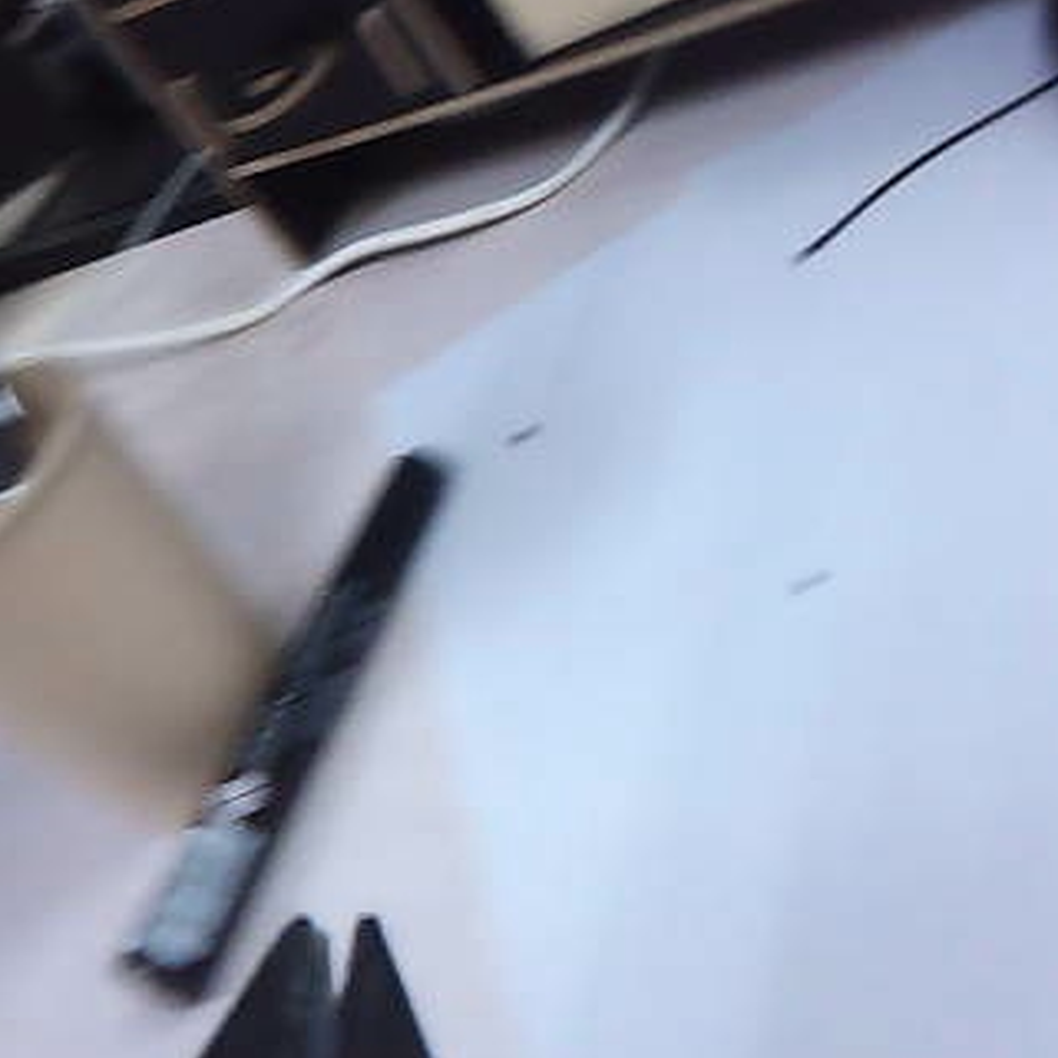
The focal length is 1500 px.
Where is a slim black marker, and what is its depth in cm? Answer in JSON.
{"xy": [236, 834], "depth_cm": 30.9}
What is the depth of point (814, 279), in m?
0.362
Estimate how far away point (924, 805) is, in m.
0.240
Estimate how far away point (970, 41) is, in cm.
40.3
